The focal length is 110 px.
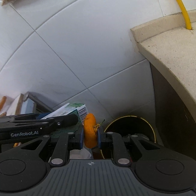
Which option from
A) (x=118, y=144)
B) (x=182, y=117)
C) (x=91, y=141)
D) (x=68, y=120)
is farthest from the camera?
(x=182, y=117)

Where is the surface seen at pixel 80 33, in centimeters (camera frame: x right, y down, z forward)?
(-4.0, -15.7, 24.2)

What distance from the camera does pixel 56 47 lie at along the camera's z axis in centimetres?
25.3

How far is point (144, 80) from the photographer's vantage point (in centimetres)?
38.6

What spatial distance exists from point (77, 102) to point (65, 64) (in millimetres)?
158

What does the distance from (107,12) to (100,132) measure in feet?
0.847

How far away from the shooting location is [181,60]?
0.172 meters

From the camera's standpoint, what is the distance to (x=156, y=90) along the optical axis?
1.299ft

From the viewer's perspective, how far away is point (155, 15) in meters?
0.217

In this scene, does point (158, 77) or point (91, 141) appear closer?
point (91, 141)

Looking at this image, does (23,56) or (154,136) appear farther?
(154,136)

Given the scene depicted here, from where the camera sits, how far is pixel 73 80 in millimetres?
341

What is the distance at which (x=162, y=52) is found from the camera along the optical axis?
20.8cm

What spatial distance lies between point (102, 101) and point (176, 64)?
0.303 metres

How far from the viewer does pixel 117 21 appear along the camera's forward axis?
23.0 cm

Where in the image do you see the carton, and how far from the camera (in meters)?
(75, 111), 0.190 meters

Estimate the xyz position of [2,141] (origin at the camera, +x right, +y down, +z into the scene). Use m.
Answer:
(-0.110, 0.050, 0.088)

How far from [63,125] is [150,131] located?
1.212ft
